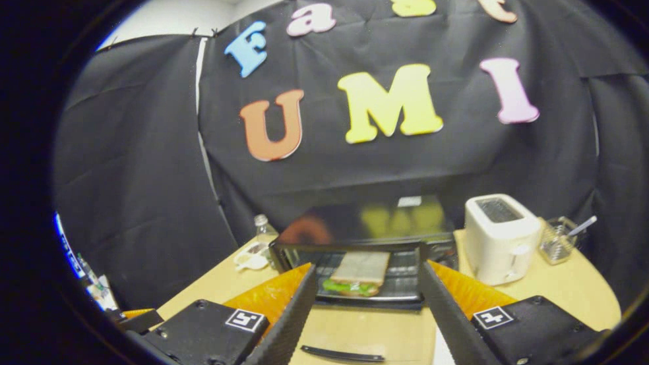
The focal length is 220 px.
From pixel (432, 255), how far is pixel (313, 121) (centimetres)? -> 67.8
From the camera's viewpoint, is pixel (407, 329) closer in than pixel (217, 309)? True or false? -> False.
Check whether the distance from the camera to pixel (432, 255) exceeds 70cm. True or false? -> False.
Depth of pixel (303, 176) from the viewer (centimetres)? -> 87.3
